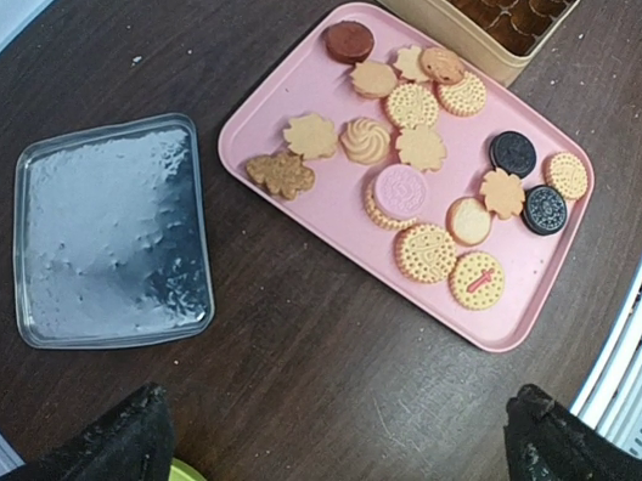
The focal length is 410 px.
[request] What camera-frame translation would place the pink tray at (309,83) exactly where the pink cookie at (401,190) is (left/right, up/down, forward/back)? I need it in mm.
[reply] Right: 75 mm, then down: 97 mm, then back: 41 mm
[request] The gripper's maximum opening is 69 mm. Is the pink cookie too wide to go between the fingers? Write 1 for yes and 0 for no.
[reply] 0
